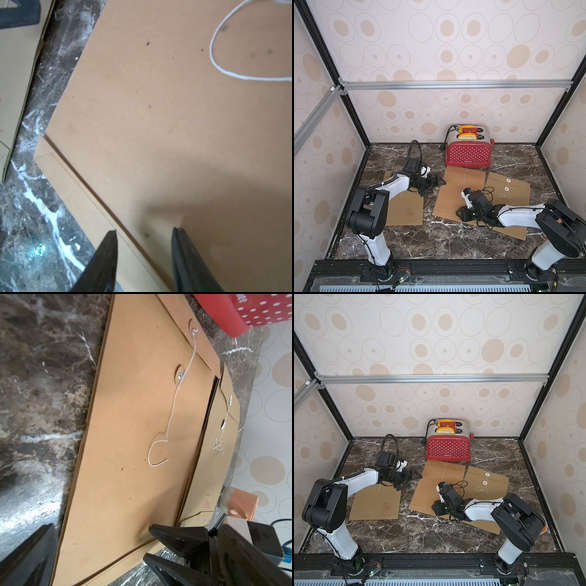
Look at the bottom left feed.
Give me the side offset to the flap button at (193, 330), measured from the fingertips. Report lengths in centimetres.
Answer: Maybe 7.9 cm to the right.
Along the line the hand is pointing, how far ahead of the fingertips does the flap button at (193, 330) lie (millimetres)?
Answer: Close to 198 mm.
